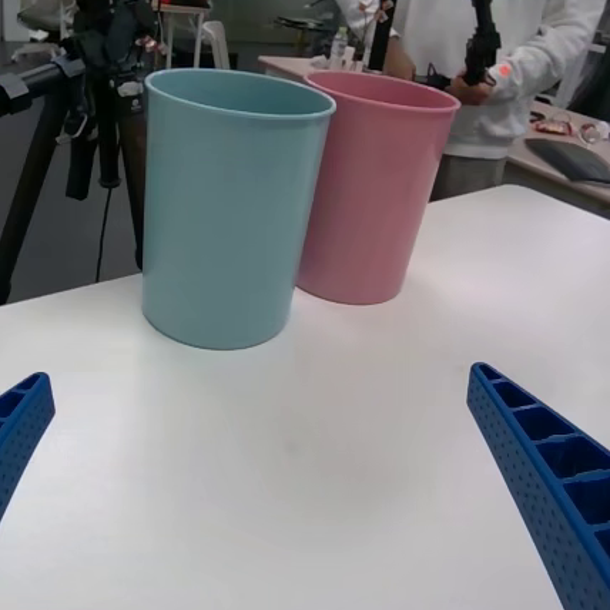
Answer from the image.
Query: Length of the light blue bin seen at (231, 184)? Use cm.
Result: 24.6
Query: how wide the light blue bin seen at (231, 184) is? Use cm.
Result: 13.2
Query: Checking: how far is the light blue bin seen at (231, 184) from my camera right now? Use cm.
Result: 40.0
